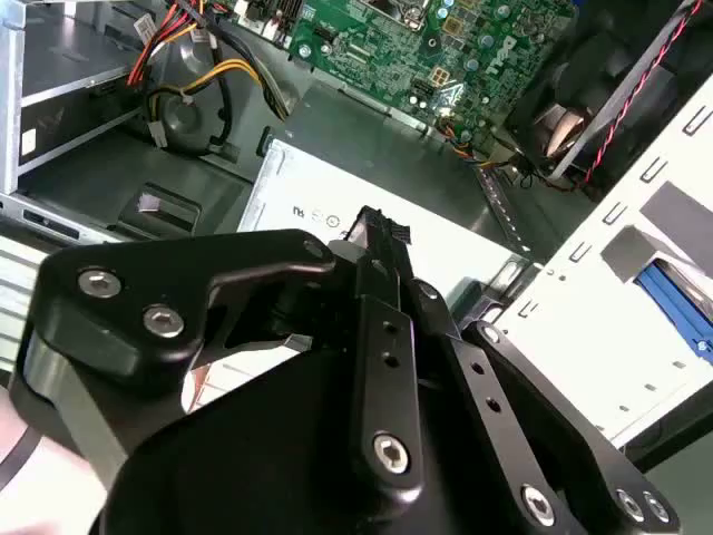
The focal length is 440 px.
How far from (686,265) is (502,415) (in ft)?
1.187

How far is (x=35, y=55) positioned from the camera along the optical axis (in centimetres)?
23.7

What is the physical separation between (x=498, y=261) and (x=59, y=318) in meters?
0.196

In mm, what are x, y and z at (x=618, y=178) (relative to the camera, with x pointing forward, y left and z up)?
(188, -114, 37)

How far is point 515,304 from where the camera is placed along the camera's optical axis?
0.218 metres

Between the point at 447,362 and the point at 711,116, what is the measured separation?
0.513ft

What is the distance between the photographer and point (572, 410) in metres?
0.100

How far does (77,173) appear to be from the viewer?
0.268 m

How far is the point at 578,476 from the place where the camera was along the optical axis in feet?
0.284

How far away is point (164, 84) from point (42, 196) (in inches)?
5.38

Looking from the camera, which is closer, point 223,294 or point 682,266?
point 223,294

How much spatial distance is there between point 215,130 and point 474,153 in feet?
0.660

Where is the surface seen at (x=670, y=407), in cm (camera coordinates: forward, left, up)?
(49.4, -35.7, -16.1)

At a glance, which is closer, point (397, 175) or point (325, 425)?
point (325, 425)

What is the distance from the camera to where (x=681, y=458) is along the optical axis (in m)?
1.728

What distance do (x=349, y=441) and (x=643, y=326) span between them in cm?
47.6

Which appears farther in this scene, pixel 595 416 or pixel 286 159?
pixel 595 416

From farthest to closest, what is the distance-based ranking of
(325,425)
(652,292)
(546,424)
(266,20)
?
(652,292), (266,20), (546,424), (325,425)

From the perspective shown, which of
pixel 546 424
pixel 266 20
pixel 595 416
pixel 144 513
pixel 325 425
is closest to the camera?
pixel 144 513

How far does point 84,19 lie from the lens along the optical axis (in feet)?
0.986

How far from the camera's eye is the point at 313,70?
0.319 m

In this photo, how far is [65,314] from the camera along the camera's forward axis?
65 mm

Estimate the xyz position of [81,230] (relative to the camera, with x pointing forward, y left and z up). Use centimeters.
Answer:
(21.5, 13.4, 1.7)
